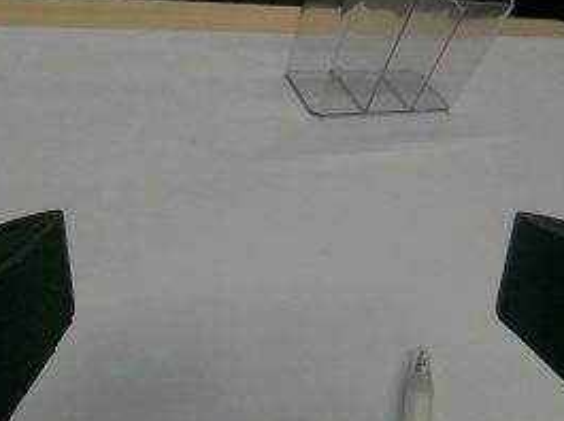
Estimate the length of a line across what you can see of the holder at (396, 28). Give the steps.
Actual span ~ 13.4 cm
Opposite edges: (294, 43), (488, 43)
Apparent span = 488 - 294 = 194 px
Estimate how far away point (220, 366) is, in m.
0.19
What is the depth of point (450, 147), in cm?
33.0
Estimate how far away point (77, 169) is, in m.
0.25
